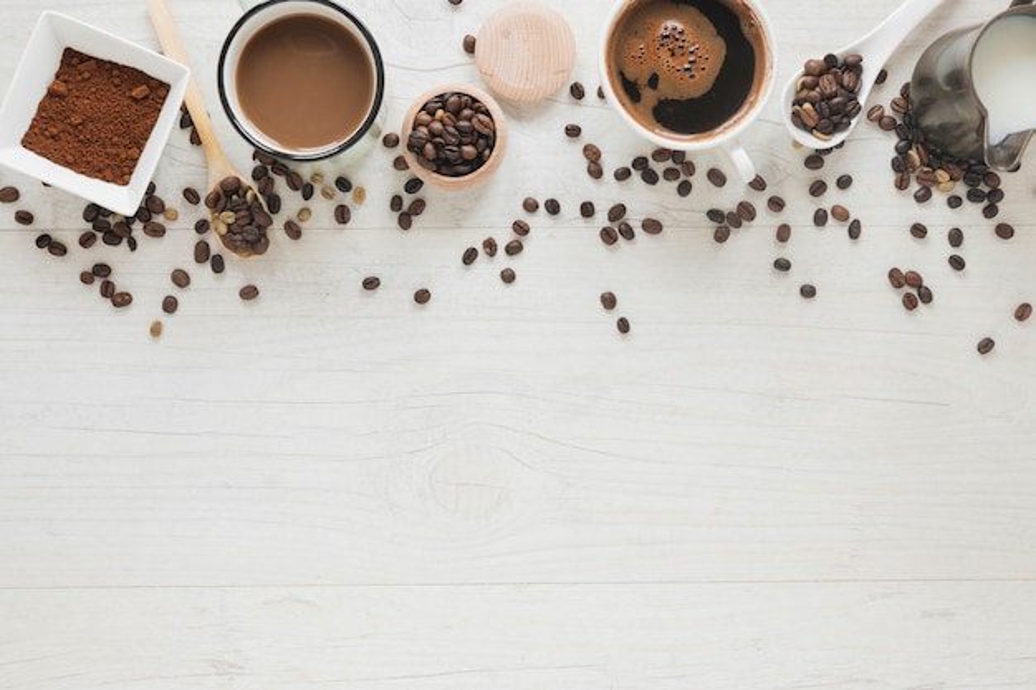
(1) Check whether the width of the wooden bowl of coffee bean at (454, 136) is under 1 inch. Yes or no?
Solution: No.
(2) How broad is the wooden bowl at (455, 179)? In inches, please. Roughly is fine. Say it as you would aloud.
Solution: Two inches.
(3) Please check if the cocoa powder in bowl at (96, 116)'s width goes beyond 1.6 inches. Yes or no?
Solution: Yes.
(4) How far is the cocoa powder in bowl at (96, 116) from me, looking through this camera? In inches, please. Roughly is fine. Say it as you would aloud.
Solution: Twenty-nine inches.
